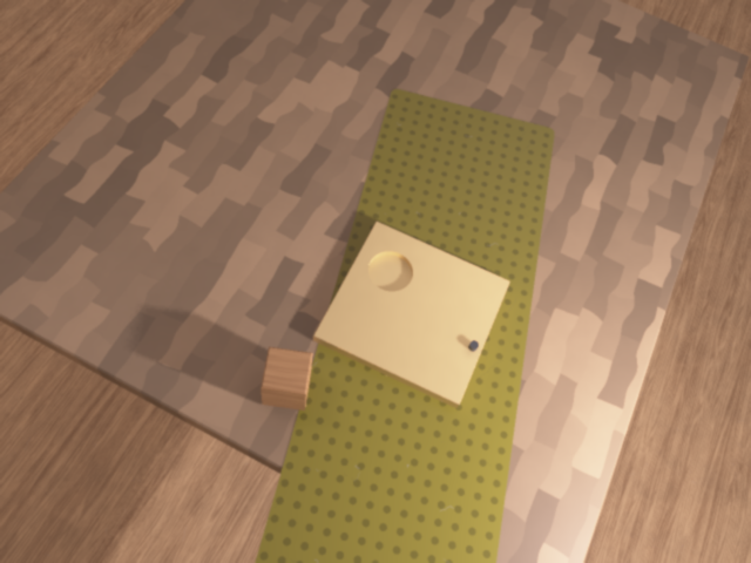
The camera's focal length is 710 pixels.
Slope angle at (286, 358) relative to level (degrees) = 0
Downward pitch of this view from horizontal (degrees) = 62
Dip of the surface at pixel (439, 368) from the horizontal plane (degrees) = 0
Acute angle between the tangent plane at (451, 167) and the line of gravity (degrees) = 90
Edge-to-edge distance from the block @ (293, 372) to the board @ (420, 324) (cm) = 3
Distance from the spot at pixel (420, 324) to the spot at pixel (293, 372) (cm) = 16
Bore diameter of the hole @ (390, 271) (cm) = 5
